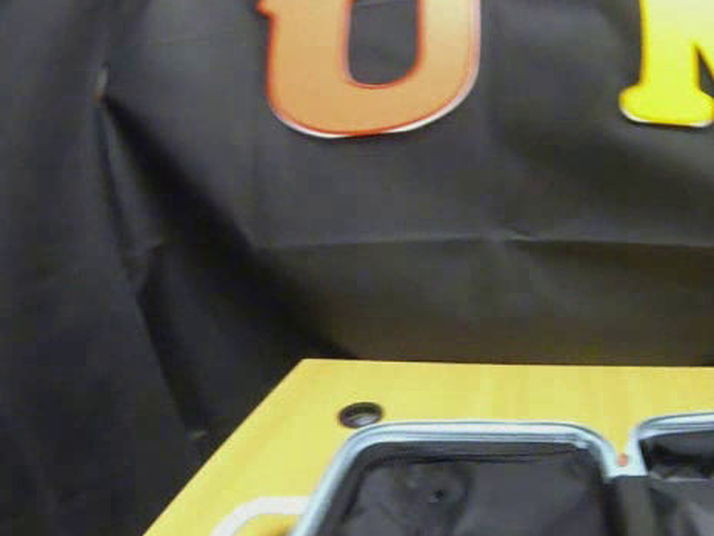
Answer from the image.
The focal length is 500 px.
> Is pixel 519,482 more remote from the camera than pixel 113,325?
No.
> how much further back is pixel 665,304 compared to pixel 323,509
I need it in m.
Approximately 0.206 m.
> Could you estimate how far pixel 562,524 is from the camera in m?
Approximately 0.259 m.
> Tell me the distance from the viewpoint to pixel 483,196. I need it in m.
Approximately 0.569 m.
